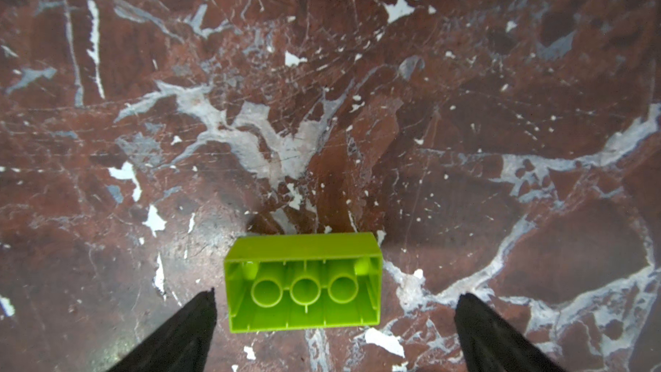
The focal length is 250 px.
How far are the tips of the gripper jaws from the green brick at (303, 282)? (Unit: centimeters)
Answer: 1.7 cm
